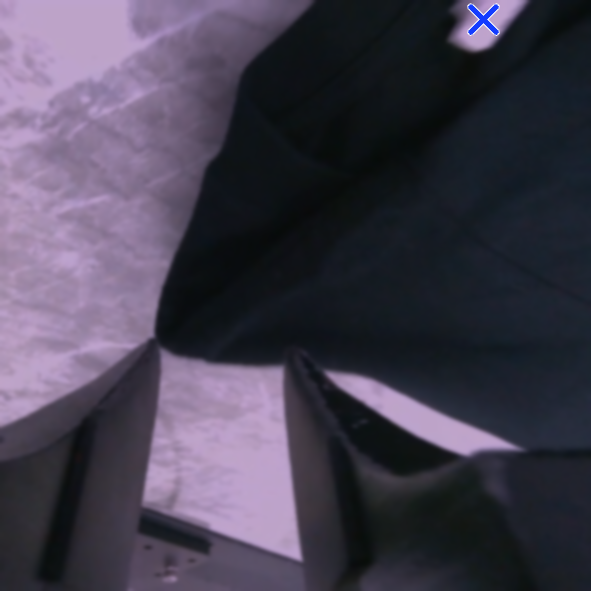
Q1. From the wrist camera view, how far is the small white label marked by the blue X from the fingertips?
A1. roughly 0.113 m

